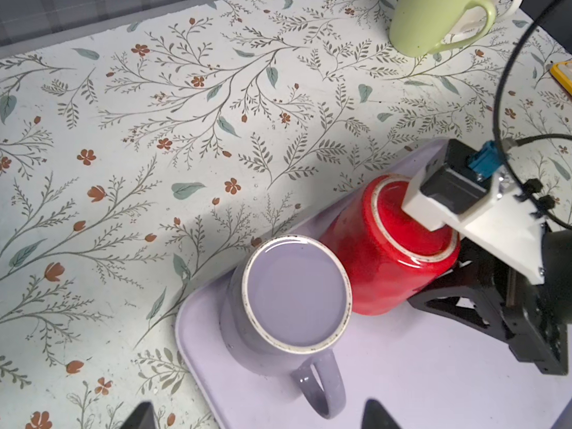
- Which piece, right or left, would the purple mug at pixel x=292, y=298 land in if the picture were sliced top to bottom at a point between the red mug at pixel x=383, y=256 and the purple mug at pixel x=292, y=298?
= left
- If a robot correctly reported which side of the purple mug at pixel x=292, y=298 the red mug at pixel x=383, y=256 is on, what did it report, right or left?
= right
